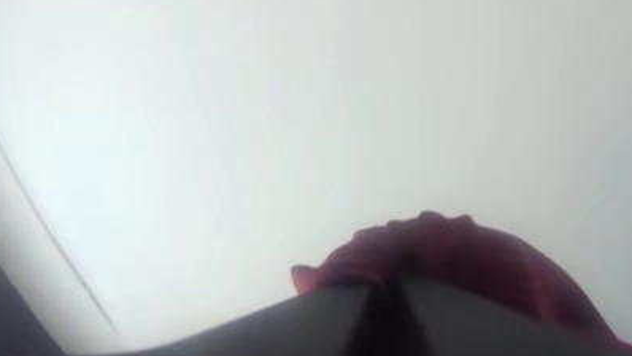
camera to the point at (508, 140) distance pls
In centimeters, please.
roughly 53.4 centimeters
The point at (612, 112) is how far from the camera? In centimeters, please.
roughly 46.3 centimeters
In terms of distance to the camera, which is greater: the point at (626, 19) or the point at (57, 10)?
the point at (57, 10)
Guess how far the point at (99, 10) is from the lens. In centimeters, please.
roughly 72.7 centimeters
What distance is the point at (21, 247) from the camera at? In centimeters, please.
roughly 136.1 centimeters
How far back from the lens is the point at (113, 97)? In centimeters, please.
roughly 80.7 centimeters
